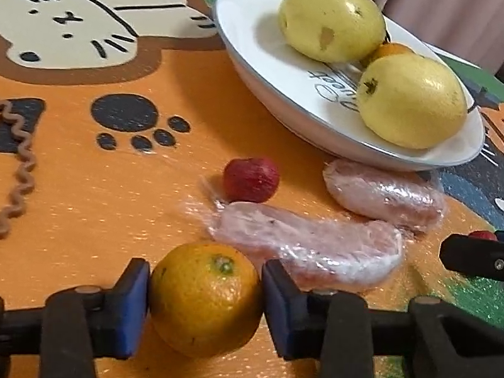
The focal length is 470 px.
Would you say the red fruit at [249, 180] is narrower than 0.5 in?
[a] No
[b] Yes
=> [a]
Thinking about the small orange at [204, 289], would the red fruit at [249, 180] need to go farther away from the camera or closer to the camera to end up in the same spot?
[a] farther
[b] closer
=> [b]
The red fruit at [249, 180] won't move. To reach it, does the small orange at [204, 289] go up or down in the image?
[a] down
[b] up
=> [b]
